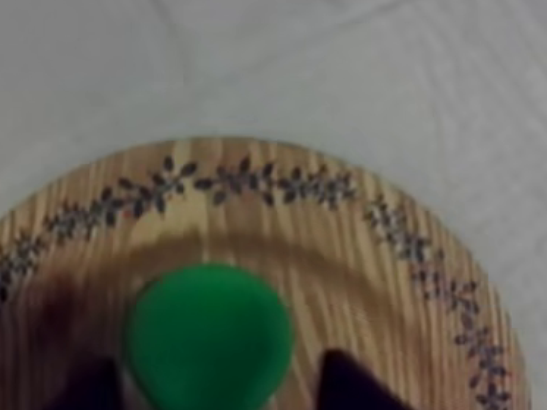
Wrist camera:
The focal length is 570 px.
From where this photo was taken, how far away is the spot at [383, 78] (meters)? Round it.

The range from the camera to the spot at [383, 78] is 0.34 meters.

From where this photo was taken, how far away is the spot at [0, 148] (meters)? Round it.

The range from the camera to the spot at [0, 148] is 0.30 meters.

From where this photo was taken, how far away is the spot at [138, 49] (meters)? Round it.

The range from the camera to the spot at [138, 49] is 0.33 meters.

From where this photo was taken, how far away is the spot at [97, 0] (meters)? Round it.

The range from the camera to the spot at [97, 0] is 0.33 meters.

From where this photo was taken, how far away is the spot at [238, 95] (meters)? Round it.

The range from the camera to the spot at [238, 95] is 0.32 meters.

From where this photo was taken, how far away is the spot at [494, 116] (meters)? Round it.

The range from the camera to the spot at [494, 116] is 0.34 meters.

